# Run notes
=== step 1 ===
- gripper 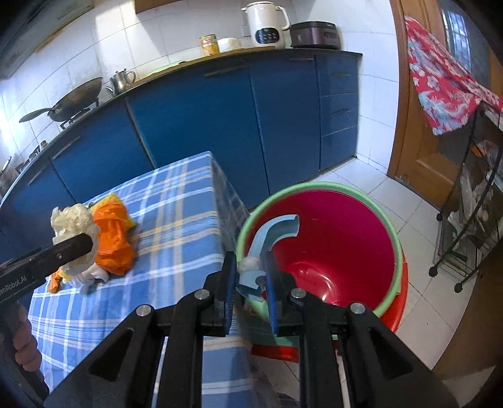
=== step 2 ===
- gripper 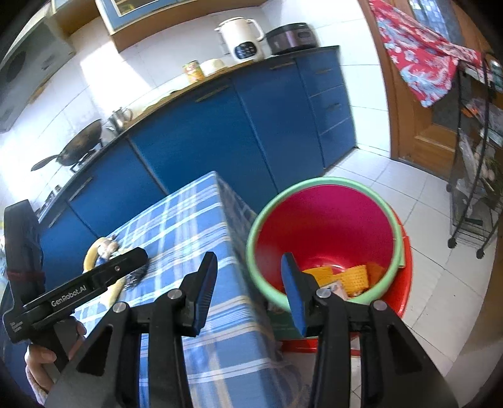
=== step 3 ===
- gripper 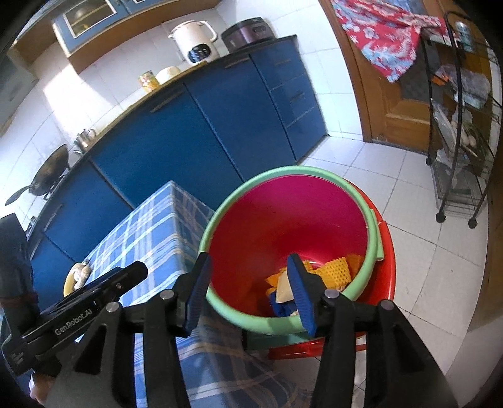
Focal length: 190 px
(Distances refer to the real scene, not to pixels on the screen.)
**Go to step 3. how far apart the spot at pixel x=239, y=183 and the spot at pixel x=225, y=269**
0.699m

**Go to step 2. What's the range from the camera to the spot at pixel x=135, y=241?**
0.425m

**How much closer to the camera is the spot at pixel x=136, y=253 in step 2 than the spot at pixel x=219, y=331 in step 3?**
0.037m

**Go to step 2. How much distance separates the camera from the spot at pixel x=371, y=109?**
0.946m

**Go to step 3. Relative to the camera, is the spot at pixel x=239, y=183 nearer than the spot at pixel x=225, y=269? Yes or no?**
No

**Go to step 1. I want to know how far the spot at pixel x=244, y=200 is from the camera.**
0.985m

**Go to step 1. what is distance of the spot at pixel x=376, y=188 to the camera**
1.014m

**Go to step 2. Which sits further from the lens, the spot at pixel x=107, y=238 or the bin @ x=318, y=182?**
The spot at pixel x=107, y=238

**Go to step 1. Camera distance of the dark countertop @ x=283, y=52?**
0.618m

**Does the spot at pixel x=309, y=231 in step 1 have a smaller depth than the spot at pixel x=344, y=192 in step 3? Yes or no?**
No

